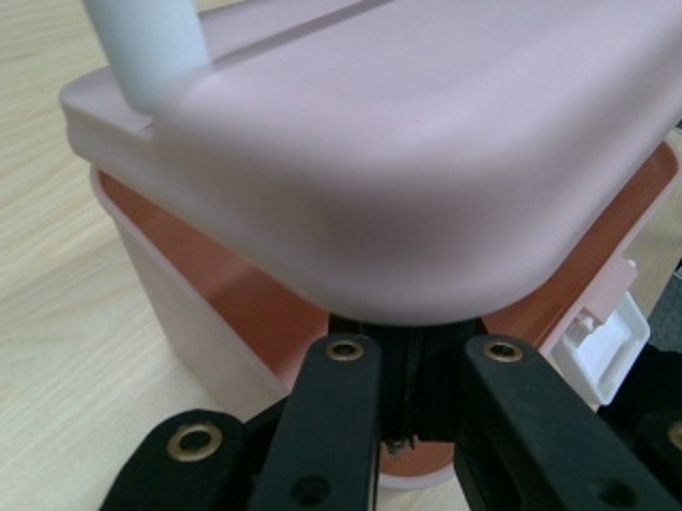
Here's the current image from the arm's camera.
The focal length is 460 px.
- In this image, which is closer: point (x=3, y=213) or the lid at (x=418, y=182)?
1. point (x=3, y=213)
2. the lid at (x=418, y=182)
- 2. the lid at (x=418, y=182)
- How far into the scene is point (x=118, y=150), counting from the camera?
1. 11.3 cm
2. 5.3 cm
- 1. 11.3 cm
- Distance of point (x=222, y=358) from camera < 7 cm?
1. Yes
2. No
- 2. No
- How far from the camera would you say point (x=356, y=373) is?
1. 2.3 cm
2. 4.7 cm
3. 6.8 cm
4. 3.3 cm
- 3. 6.8 cm
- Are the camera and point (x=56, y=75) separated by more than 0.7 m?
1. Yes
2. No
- 2. No
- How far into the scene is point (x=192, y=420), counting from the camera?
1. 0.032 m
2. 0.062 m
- 2. 0.062 m
